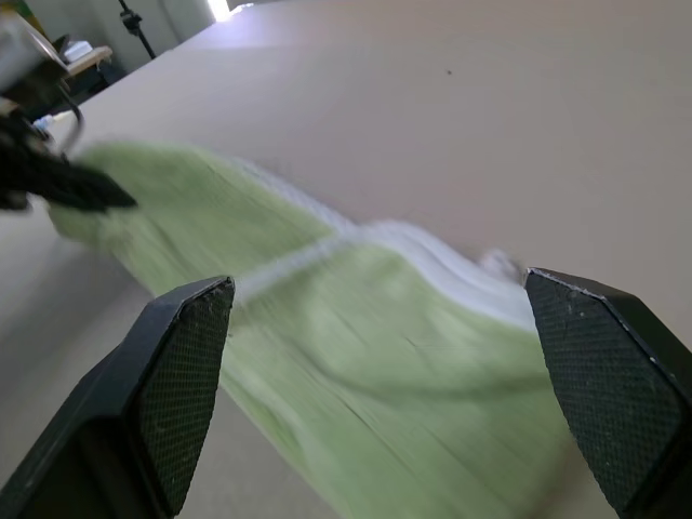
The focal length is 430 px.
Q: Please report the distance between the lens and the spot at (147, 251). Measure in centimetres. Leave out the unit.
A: 27.6
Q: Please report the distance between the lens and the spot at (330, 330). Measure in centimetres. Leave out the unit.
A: 18.9
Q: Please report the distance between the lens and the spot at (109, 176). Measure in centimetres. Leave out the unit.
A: 29.6
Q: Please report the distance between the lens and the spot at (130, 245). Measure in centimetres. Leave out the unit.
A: 28.4
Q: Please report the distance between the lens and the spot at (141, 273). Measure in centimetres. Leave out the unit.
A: 27.2
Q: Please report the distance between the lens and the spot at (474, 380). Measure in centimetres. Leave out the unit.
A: 15.0
